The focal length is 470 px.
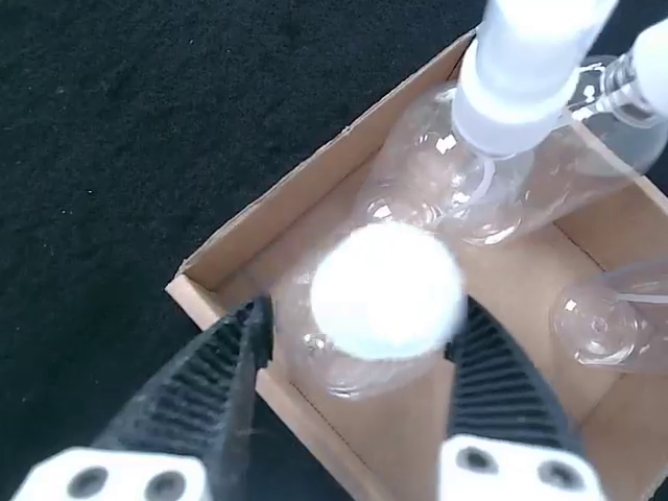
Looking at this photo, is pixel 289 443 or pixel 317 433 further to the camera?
pixel 289 443

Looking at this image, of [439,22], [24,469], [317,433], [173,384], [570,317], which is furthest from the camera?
[439,22]

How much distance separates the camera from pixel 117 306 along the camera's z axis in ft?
0.65

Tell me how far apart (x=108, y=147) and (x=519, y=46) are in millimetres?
183

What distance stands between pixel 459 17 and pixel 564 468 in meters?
0.22

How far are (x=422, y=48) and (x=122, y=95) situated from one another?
14.4cm

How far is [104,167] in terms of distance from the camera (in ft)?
0.69

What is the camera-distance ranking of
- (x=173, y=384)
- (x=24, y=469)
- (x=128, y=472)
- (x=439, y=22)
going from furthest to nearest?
(x=439, y=22) > (x=24, y=469) > (x=173, y=384) > (x=128, y=472)

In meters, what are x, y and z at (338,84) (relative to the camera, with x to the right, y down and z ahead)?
(0.005, -0.077, 0.227)

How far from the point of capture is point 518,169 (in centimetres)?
13.1

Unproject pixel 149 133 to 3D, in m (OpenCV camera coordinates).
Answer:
(-0.081, -0.051, 0.215)

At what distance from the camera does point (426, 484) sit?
0.19m

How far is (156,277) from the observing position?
0.660 ft

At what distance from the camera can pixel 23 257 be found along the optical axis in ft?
0.66

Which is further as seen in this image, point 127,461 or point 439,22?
point 439,22

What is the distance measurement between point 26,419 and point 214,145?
0.443 feet

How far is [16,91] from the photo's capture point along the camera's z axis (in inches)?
8.49

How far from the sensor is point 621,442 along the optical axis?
0.576 feet

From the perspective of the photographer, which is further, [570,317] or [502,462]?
[570,317]

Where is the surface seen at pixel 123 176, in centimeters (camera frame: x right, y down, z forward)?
(-9.1, -3.0, 21.0)

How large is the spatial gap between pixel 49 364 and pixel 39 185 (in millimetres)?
77

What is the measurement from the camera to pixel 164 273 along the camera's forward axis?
20.2 cm

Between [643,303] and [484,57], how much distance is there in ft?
0.56
